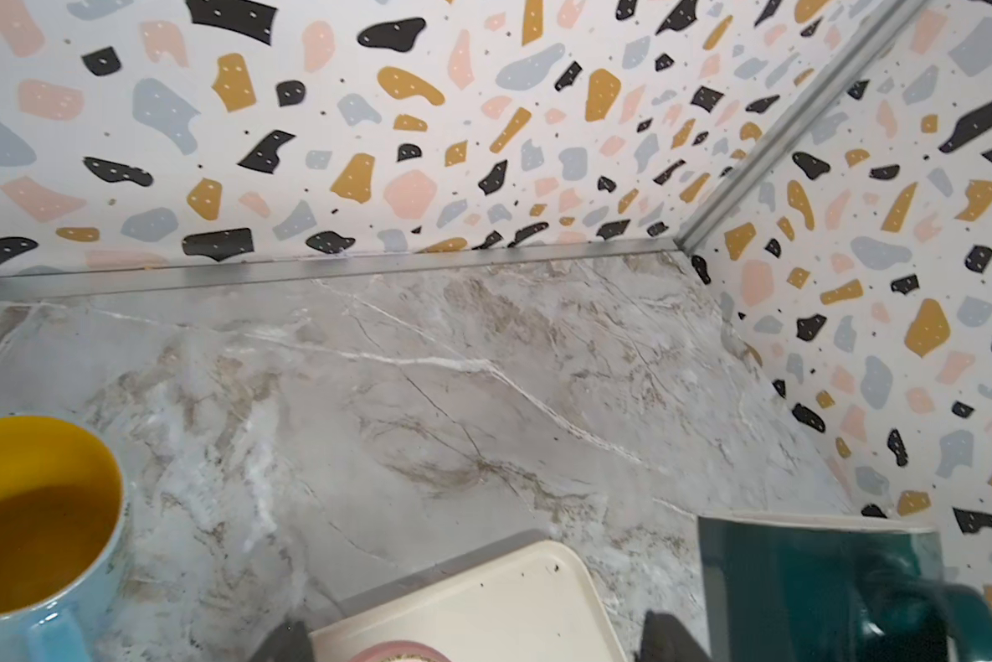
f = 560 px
[request] In a 180-degree rotated copy of this photo, is the gripper to the right of the mug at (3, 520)?
[reply] no
[request] Suppose the planner flips the frame vertically. Which side, left or right, holds the mug?
[reply] left
